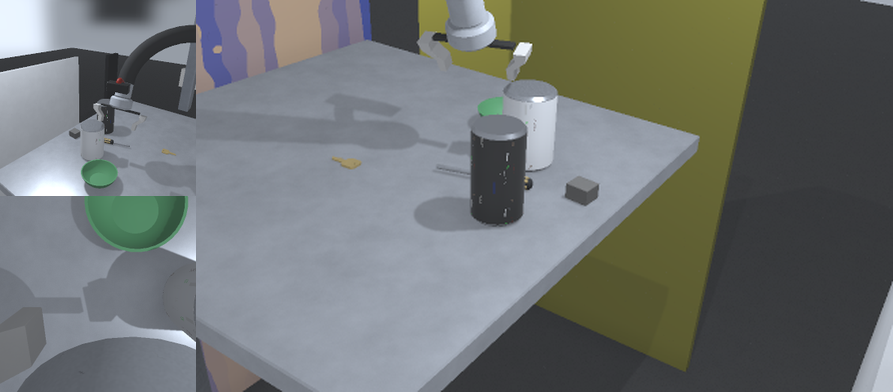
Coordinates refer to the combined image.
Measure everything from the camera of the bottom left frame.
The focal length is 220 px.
- Between the bowl at (136,201) and the surface at (144,199), what's the distance? Answer in centimeters.
- 0.9 centimetres.
- How distant is the surface at (185,259) from the surface at (101,232)?
a) 20.1 centimetres
b) 9.6 centimetres
c) 42.0 centimetres
d) 4.6 centimetres
- b
- At what distance from the camera does the bowl at (136,201) appear?
a) 15.2 centimetres
b) 31.7 centimetres
c) 22.0 centimetres
d) 45.8 centimetres
- c
- The surface at (185,259) — depth?
a) 50.4 centimetres
b) 22.1 centimetres
c) 33.4 centimetres
d) 14.6 centimetres
- b
- Which one is closer up, the surface at (126,335) or the surface at (101,232)?
a) the surface at (101,232)
b) the surface at (126,335)
- a
- depth of the surface at (144,199)
a) 11.0 centimetres
b) 21.8 centimetres
- b
